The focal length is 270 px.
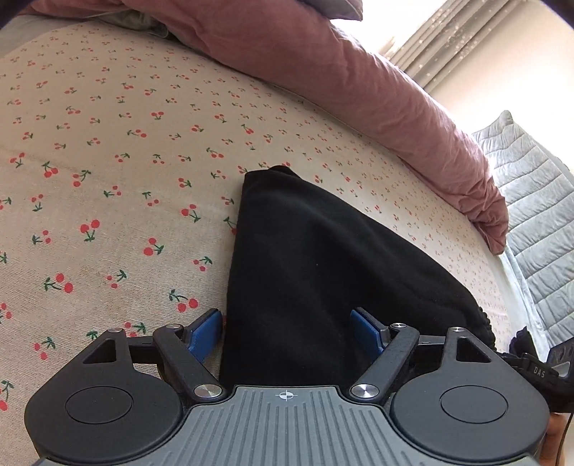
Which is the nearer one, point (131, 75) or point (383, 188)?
point (131, 75)

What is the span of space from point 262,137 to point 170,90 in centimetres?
12.2

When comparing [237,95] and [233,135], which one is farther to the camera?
[237,95]

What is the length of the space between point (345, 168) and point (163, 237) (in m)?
0.283

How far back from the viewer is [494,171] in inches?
44.29

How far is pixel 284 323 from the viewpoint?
0.434ft

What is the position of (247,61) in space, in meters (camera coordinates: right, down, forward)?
(-0.066, -0.294, 0.344)

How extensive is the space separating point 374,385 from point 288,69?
442mm

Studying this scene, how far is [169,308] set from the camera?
13.3 centimetres

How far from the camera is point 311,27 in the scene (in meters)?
0.324

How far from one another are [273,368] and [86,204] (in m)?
0.148

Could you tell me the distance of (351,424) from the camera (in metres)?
0.048

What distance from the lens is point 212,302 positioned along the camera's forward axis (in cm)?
15.0

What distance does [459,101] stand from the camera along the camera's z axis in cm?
156.8

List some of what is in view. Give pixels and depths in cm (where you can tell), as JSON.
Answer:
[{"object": "grey quilted cover", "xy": [531, 200]}, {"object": "black soft fabric pants", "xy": [305, 258]}, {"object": "long dusty-pink rumpled duvet", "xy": [359, 89], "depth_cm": 40.6}]

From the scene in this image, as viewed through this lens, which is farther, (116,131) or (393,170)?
(393,170)

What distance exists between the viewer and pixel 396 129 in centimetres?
49.4

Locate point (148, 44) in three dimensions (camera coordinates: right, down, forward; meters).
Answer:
(-0.214, -0.309, 0.276)
